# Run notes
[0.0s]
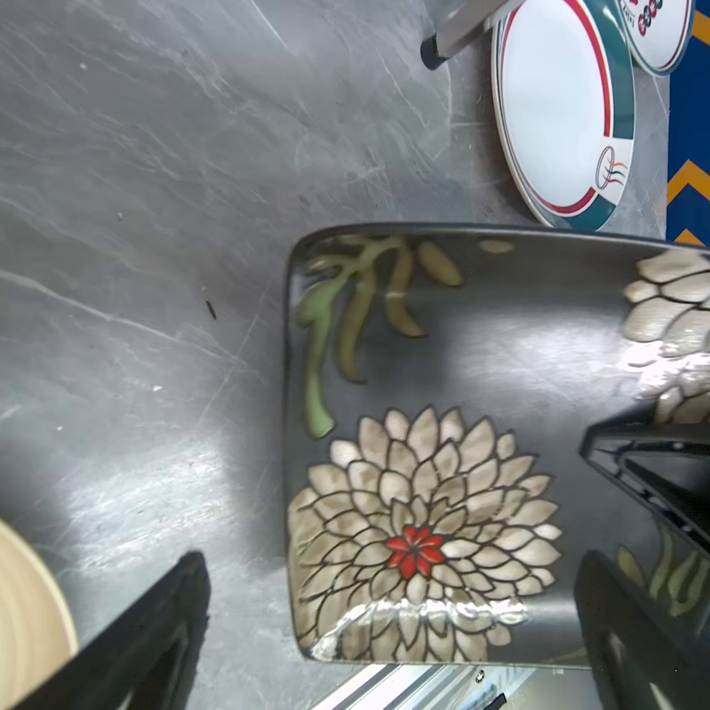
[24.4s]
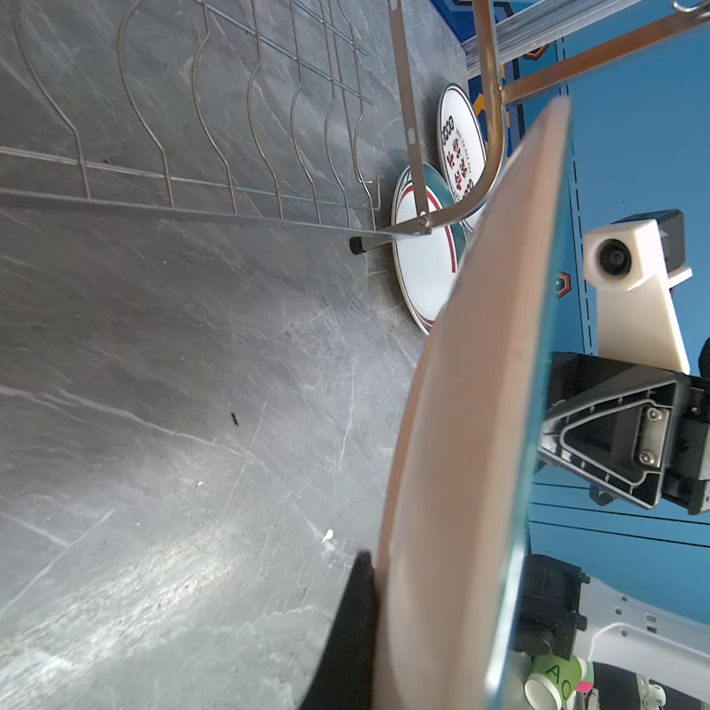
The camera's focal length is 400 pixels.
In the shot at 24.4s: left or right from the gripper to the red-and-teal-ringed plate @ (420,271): right
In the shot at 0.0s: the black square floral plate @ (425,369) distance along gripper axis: 7 centimetres
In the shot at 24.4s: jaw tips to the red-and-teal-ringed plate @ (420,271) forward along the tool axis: 40 centimetres
